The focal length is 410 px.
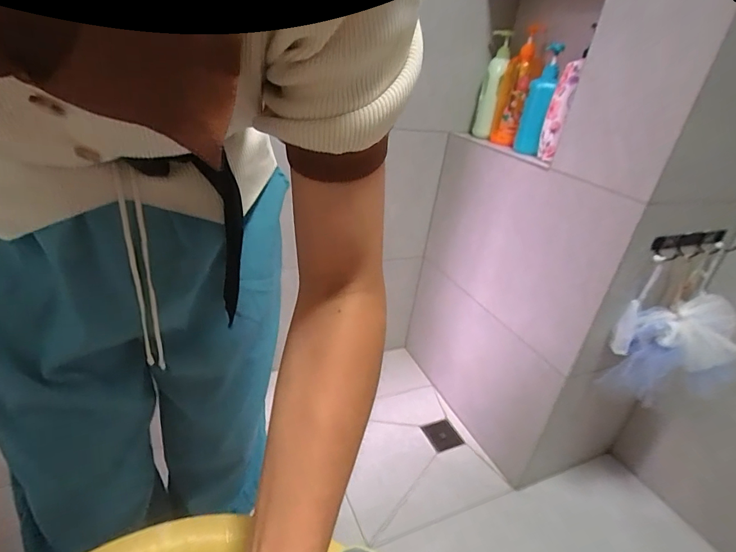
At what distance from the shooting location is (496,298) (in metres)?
1.077

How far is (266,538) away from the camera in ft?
0.795

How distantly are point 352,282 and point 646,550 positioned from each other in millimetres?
1083

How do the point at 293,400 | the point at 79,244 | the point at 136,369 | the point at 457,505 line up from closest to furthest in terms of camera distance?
1. the point at 293,400
2. the point at 79,244
3. the point at 136,369
4. the point at 457,505

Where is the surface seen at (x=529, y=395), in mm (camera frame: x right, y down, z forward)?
(404, 297, 1030)

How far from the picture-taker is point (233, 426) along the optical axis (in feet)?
1.824

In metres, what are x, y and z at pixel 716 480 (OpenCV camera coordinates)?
(0.933, 0.547, 1.109)

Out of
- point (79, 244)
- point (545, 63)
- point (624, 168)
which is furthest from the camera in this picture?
point (545, 63)

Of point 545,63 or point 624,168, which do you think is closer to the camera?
point 624,168

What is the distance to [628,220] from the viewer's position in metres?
0.721

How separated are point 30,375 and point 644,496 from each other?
132.7 centimetres

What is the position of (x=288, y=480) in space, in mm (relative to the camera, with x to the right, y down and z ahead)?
(-48, 125, 253)

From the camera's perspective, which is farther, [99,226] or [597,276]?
[597,276]

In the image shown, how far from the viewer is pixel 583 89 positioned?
79.7cm

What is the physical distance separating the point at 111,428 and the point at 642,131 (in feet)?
2.908

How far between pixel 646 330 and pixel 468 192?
0.547 meters

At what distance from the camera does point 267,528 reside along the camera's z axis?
24.6 cm

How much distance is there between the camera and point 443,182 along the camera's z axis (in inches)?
48.98

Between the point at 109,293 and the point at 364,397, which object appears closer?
the point at 364,397

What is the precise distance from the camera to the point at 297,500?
24.7cm

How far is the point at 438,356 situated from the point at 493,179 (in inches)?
22.65

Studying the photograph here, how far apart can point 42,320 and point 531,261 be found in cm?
88.1

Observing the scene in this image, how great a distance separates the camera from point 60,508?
48.1 cm
